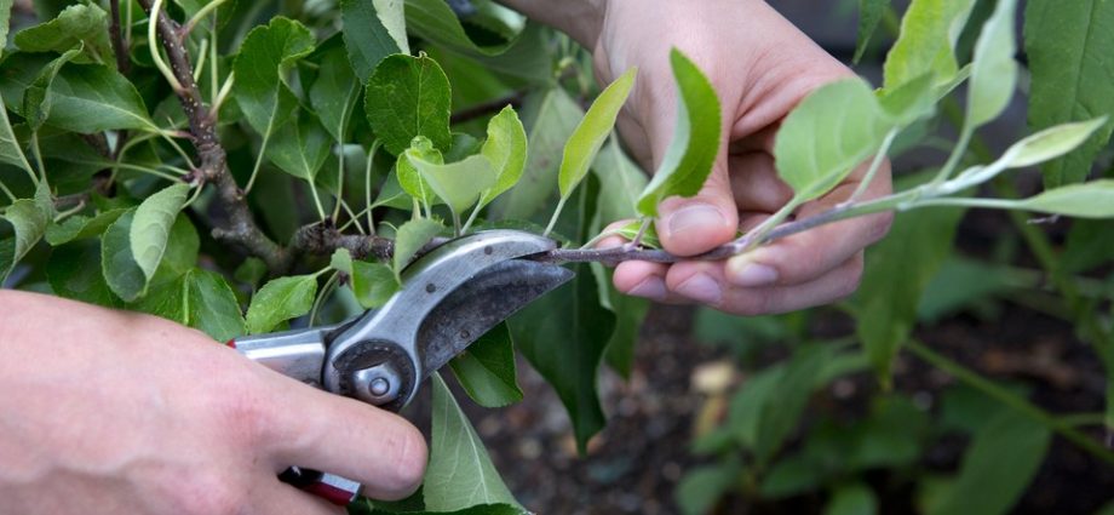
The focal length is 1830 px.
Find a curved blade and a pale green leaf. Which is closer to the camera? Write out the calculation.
Curved blade: pixel (482, 308), depth ≈ 63.6 cm
Pale green leaf: pixel (687, 138), depth ≈ 55.1 cm
Compare the depths: 55.1 < 63.6
Closer to the camera: pale green leaf
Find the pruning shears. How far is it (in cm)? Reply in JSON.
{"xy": [411, 330], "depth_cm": 62.4}
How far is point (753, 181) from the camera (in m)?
0.720
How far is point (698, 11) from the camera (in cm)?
69.8
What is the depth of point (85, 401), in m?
0.578
